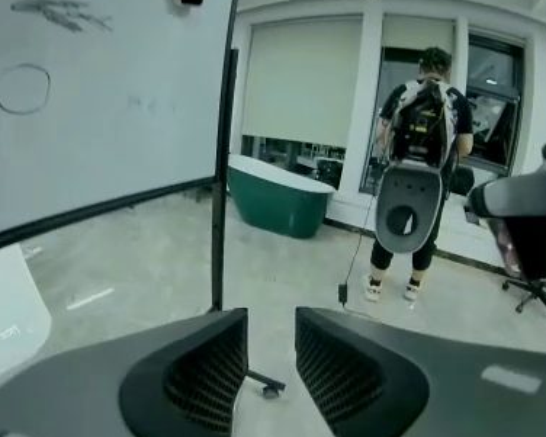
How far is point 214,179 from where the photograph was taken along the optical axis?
0.510 meters

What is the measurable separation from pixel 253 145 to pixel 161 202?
1.608 metres

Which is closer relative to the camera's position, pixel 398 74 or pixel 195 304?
pixel 195 304

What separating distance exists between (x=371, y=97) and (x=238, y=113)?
5.801 ft

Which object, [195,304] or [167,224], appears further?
[167,224]

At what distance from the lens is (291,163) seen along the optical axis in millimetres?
3014

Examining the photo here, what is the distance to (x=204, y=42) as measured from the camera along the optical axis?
33.8cm

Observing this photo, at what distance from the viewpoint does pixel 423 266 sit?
130.2 centimetres

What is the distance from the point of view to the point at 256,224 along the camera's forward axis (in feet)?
7.483

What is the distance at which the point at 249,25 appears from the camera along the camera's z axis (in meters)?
2.360

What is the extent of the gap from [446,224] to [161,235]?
9.298 feet

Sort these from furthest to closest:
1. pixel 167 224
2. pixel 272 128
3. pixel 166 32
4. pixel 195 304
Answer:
1. pixel 272 128
2. pixel 167 224
3. pixel 195 304
4. pixel 166 32

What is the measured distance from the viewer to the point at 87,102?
19.8cm

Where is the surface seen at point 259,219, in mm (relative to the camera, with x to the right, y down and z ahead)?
(-142, 15, 2244)

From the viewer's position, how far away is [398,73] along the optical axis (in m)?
1.970

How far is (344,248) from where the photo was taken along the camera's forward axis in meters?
2.070

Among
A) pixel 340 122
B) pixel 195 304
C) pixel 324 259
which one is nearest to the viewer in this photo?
pixel 195 304

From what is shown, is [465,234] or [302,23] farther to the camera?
[302,23]

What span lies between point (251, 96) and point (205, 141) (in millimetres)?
2792

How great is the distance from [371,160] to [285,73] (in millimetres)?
1550

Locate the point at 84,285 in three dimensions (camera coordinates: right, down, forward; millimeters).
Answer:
(-1164, 433, 1087)

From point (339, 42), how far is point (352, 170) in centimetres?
156.2

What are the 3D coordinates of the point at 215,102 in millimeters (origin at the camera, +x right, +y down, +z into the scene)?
(-126, -254, 433)
